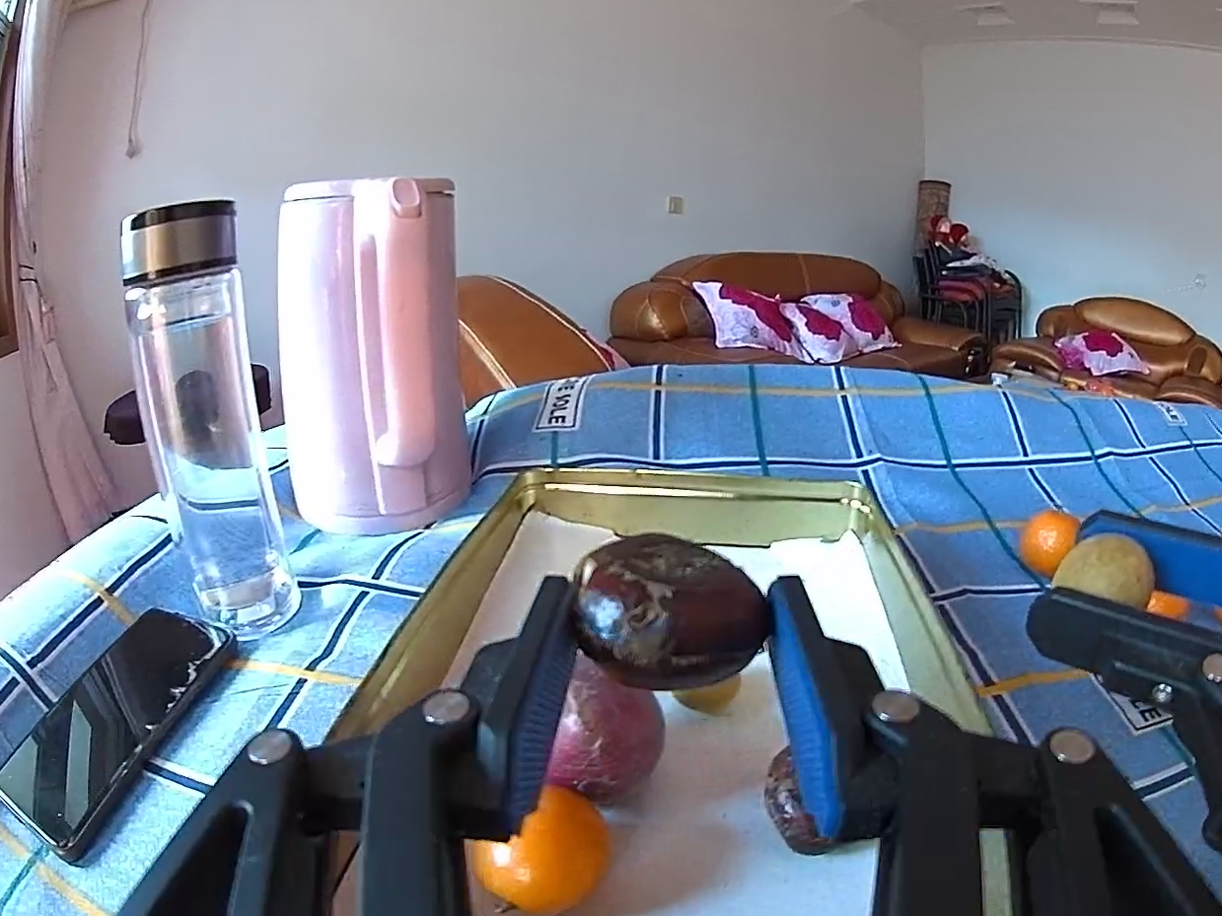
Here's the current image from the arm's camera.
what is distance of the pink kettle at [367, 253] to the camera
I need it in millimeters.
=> 292 millimeters
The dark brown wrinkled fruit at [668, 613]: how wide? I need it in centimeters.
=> 3.6 centimeters
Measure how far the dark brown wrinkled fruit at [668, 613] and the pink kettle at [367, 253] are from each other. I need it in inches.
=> 11.2 inches
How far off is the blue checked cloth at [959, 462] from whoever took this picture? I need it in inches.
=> 17.3 inches
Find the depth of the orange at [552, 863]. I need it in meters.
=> 0.127 meters
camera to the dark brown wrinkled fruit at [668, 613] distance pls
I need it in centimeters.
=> 10.3 centimeters
